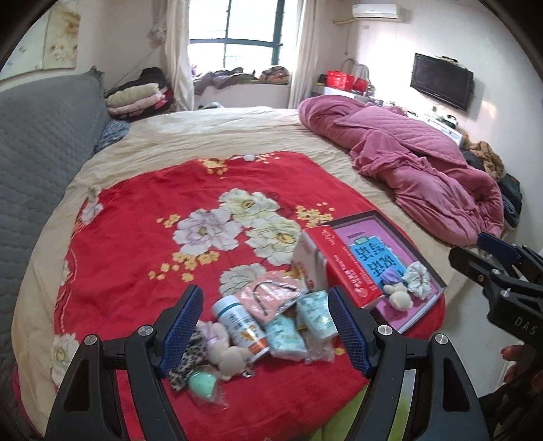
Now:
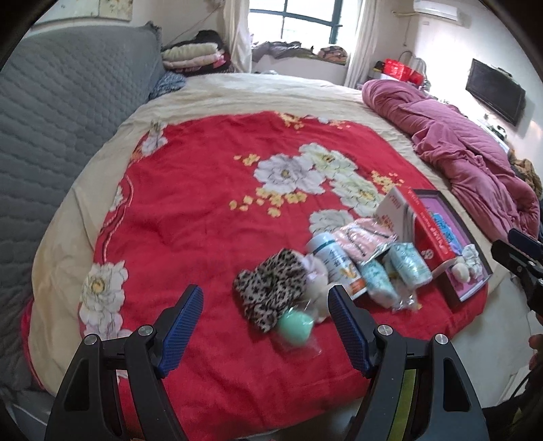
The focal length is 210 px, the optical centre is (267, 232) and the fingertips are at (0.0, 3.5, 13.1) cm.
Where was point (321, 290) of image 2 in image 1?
[221, 355]
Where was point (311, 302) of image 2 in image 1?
[214, 365]
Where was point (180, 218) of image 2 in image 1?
[111, 292]
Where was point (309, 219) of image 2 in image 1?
[219, 280]
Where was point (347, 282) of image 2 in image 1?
[247, 344]
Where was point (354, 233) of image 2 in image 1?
[259, 291]
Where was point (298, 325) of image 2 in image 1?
[202, 386]
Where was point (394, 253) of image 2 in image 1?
[300, 307]
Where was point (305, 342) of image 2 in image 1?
[211, 399]
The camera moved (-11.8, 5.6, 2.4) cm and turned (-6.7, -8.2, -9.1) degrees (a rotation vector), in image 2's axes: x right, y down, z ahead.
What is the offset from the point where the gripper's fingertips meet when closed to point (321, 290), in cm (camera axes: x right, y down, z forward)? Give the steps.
Same point in image 1: (221, 355)
Lens distortion: too large to triangulate
Depth by eye ≈ 25.2 cm
Right of the camera ≈ 6.8 cm
Down from the camera ≈ 7.4 cm
Offset = (right, down, depth) − fingertips = (6.8, 7.4, 25.2) − (0.0, 3.5, 13.1) = (6.8, 3.9, 12.1) cm
Between the fingers? no
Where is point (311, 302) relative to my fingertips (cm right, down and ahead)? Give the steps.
Same point in image 1: (214, 365)
Lens distortion: too large to triangulate
Depth by eye ≈ 24.9 cm
Right of the camera ≈ 5.5 cm
Down from the camera ≈ 8.7 cm
Offset = (right, down, depth) − fingertips = (5.5, 8.7, 24.9) − (0.0, 3.5, 13.1) = (5.5, 5.2, 11.8) cm
Between the fingers? no
